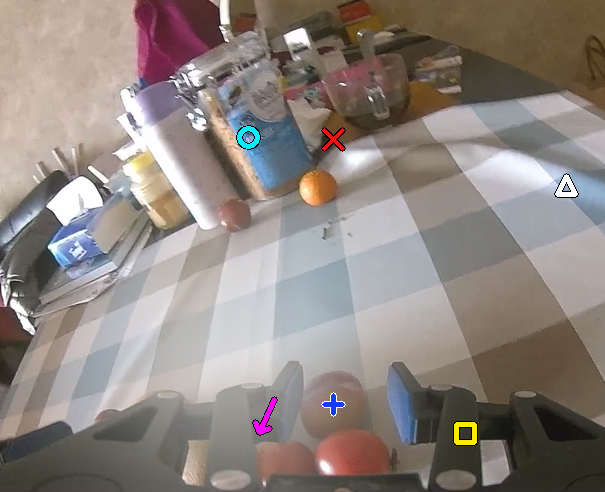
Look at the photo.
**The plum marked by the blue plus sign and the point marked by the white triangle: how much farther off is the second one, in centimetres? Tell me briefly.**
Looks like 7.7 centimeters.

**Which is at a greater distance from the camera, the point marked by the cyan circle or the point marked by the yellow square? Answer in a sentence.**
It's the point marked by the cyan circle.

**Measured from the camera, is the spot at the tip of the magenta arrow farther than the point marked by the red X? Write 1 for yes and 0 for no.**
0

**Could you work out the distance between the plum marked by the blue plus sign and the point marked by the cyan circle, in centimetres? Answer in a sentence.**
It comes to 30.8 centimeters.

